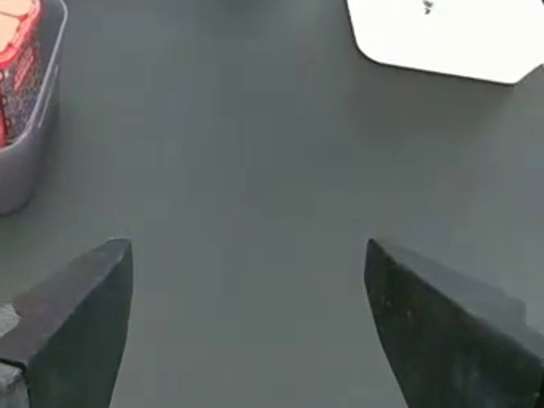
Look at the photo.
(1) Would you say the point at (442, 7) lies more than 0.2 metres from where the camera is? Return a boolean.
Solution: true
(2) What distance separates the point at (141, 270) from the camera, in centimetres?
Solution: 33.0 centimetres
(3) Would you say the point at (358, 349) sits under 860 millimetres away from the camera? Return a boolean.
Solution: true
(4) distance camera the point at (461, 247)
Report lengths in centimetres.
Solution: 42.1 centimetres
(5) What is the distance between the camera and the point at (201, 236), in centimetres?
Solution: 35.7 centimetres
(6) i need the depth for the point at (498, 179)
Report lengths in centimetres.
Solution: 47.5 centimetres
